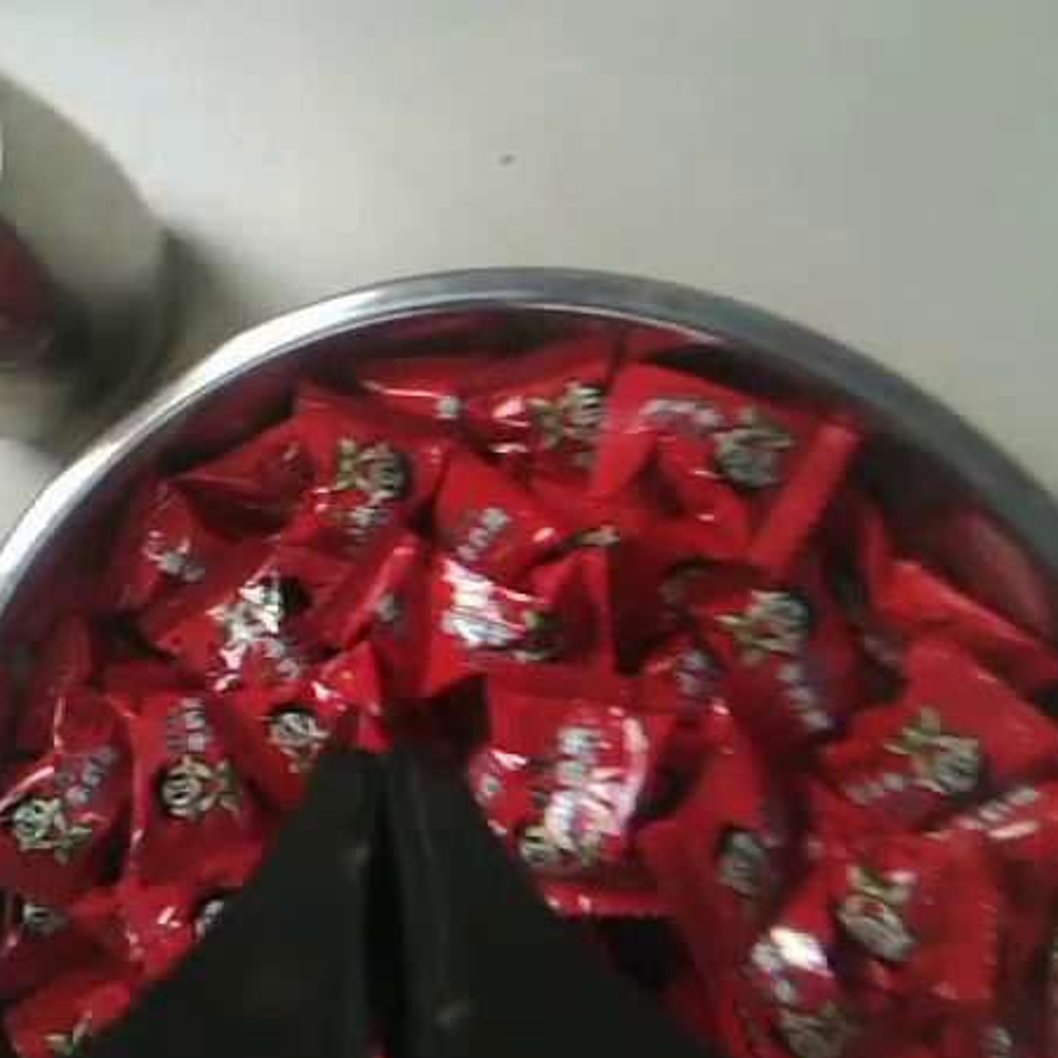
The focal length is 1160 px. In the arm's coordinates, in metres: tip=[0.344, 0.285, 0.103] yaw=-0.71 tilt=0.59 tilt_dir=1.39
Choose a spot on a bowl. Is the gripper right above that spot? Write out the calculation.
Bowl: pixel (1014, 547)
Where the gripper would land: (529, 772)
Gap right in the image ~ 0.077 m
Gap up in the image ~ 0.037 m
Image right, in the arm's axes = (cos(yaw), sin(yaw)) = (cos(-0.71), sin(-0.71)) = (0.758, -0.652)
Image up, in the arm's axes = (-sin(yaw), cos(yaw)) = (0.652, 0.758)
Move = gap right * image right + gap up * image up = 0.077 * (0.758, -0.652) + 0.037 * (0.652, 0.758) = (0.082, -0.022) m
Goal = tip + move = (0.344, 0.285) + (0.082, -0.022) = (0.426, 0.263) m
Length of the move = sqrt(0.082**2 + (-0.022)**2) = 0.085 m
Lined up (within 0.02 m)? 0.085 >= 0.02, so no
